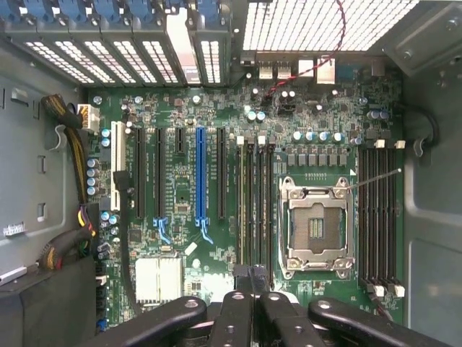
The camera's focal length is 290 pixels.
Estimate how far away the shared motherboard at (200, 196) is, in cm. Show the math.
True size: about 32.1 cm
Edge pixels: (90, 198), (402, 193)
Size in the image = sqrt((402 - 90)^2 + (198 - 193)^2) = 312 px
Distance from the camera = focal length * true size / size in the image = 290 * 32.1 / 312 = 29.8 cm
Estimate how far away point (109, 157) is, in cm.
28.5
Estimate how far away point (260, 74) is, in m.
0.276
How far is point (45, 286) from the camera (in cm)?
19.4
